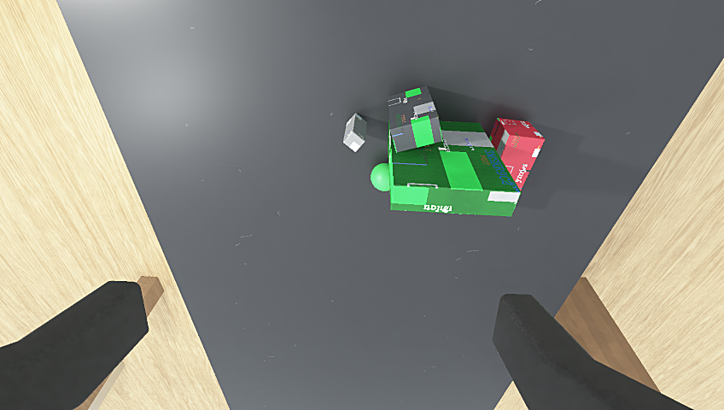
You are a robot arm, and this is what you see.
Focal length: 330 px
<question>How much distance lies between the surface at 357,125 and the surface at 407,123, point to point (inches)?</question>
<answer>3.5 inches.</answer>
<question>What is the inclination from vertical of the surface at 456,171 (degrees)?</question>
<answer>0°.</answer>
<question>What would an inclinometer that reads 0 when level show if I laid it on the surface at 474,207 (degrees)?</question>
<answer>0°.</answer>
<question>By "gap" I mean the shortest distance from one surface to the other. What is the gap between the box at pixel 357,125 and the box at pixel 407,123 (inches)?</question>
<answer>1.4 inches.</answer>
